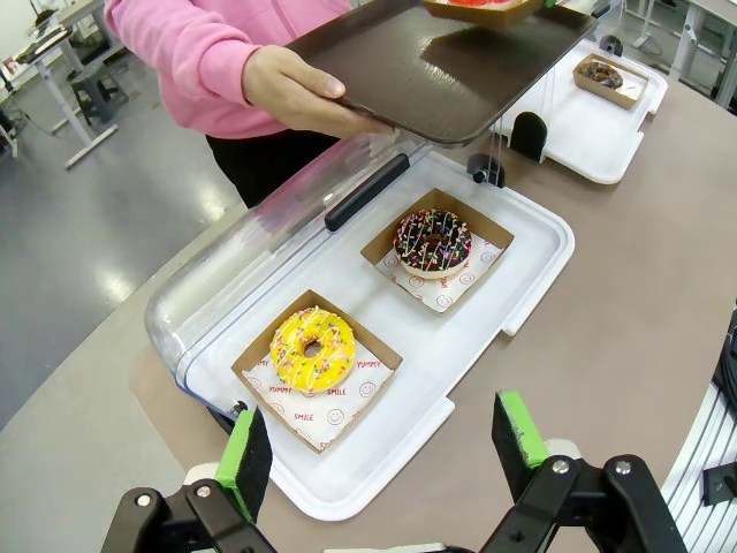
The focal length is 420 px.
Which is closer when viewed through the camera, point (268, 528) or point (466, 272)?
point (268, 528)

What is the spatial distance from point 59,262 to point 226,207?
3.498 feet

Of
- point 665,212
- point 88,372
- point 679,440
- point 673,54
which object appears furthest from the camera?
point 673,54

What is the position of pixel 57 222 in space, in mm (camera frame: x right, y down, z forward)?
(-1912, -364, 2048)

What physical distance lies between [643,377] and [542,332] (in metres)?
0.138

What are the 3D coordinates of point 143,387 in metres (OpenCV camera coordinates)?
(-0.293, 0.137, 0.479)

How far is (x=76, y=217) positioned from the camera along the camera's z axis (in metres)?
2.042

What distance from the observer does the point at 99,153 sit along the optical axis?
2.359 m

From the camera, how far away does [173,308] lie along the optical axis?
0.320 meters

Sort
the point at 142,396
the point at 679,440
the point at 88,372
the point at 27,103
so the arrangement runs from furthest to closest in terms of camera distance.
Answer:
the point at 27,103
the point at 88,372
the point at 142,396
the point at 679,440

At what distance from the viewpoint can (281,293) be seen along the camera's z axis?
51.1 cm

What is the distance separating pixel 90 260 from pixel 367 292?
1.965 m

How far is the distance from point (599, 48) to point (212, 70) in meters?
0.819

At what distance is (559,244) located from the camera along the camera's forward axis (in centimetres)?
48.7

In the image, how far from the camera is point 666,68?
2.177 m

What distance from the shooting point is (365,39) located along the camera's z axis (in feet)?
1.431

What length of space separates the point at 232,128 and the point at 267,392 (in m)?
0.443

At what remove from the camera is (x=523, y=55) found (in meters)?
0.376

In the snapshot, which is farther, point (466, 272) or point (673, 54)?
point (673, 54)

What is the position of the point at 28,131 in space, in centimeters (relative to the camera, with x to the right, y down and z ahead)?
(-332.1, -146.9, 290.7)

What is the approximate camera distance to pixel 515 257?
19.72 inches

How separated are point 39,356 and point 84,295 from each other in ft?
1.291

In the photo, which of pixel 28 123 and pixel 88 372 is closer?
pixel 88 372
